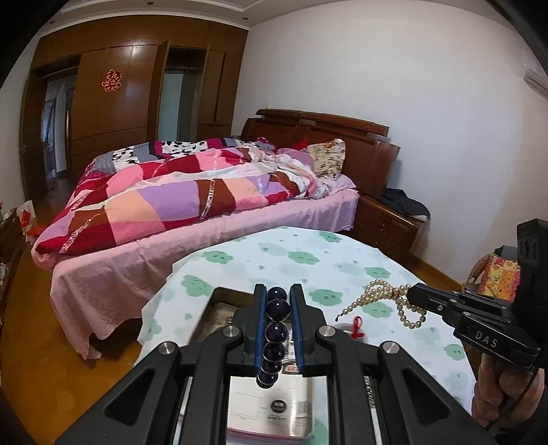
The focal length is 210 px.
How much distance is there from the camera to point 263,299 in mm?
105

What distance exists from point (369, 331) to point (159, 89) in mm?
3146

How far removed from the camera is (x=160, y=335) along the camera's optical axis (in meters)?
0.245

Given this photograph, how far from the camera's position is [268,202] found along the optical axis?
3.610 ft

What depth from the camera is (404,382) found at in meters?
0.045

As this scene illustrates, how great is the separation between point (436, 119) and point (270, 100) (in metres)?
2.114

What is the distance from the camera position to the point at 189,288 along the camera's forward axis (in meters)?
0.339

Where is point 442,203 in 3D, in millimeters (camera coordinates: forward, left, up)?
(1318, -1365, 270)

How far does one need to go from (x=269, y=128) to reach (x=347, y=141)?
3.585ft

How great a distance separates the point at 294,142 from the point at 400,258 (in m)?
1.507

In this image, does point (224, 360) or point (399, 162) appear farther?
point (399, 162)

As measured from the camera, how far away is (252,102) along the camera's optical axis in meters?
2.720

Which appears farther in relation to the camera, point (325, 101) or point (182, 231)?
point (325, 101)

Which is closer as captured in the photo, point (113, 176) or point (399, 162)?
point (113, 176)

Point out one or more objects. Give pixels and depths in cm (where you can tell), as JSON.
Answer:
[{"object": "dark bead bracelet", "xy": [274, 334]}, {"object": "pearl necklace", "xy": [387, 294]}, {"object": "red-knotted charm", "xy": [358, 327], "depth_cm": 29.1}, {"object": "bench", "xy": [343, 260], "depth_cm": 48.7}]

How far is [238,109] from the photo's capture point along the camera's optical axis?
2995 mm

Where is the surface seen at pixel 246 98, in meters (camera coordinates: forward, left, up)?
(2.800, 0.467, 2.178)

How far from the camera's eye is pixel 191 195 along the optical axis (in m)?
0.819
